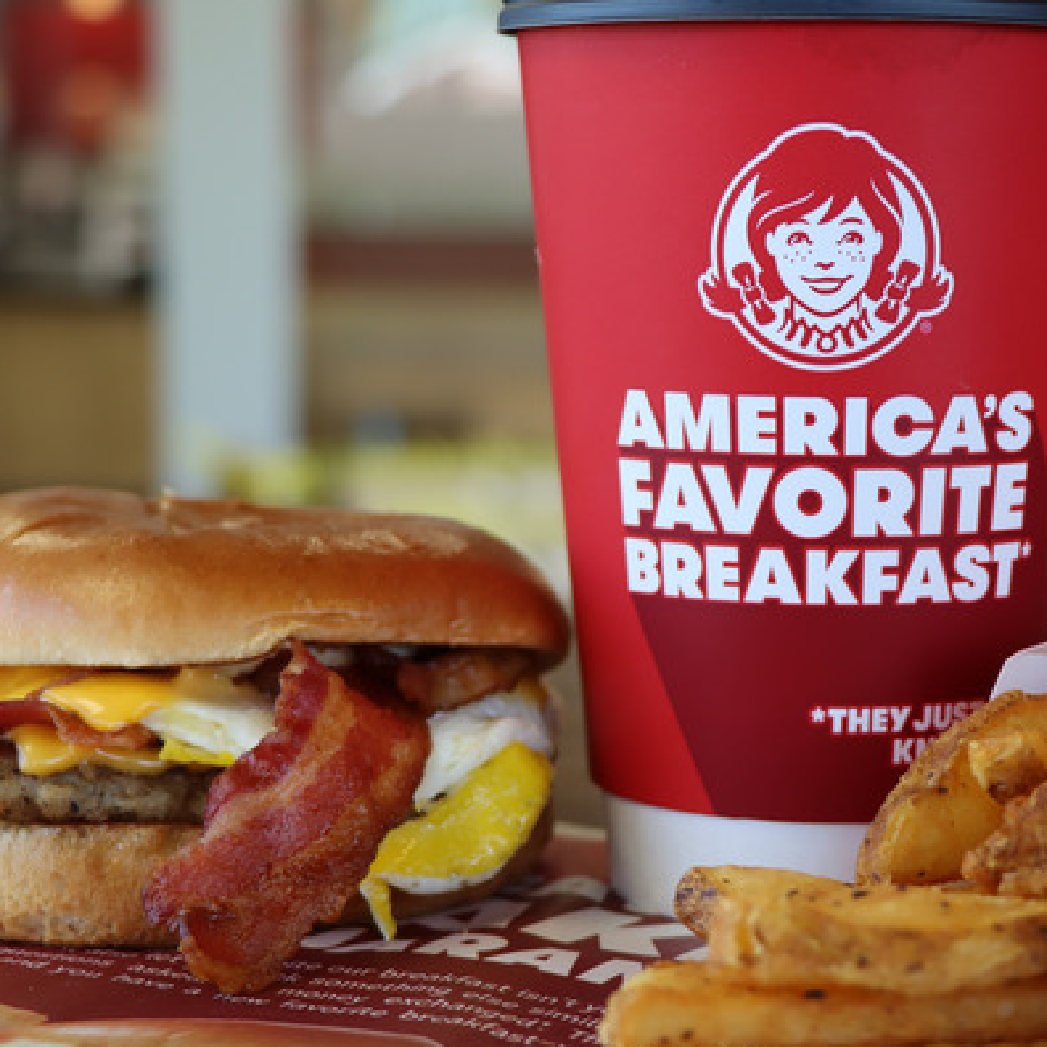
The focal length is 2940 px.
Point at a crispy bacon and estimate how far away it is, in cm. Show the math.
Position in the image: (289, 828)
Endpoints: (194, 971), (374, 704)
Span in the image = √((374 − 194)² + (971 − 704)²) = 322 px
Real span ≈ 4.3 cm
Distance = focal length × real span / span in the image = 2940 × 4.3 / 322 = 39.3 cm
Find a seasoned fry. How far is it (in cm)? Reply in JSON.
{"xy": [855, 1011], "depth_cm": 32.7}
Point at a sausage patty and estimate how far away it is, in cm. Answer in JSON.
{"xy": [54, 794], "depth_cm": 41.1}
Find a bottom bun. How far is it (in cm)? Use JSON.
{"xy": [46, 868], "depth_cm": 40.2}
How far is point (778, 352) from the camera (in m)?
0.391
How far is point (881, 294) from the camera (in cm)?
38.9
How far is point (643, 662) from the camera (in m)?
0.412
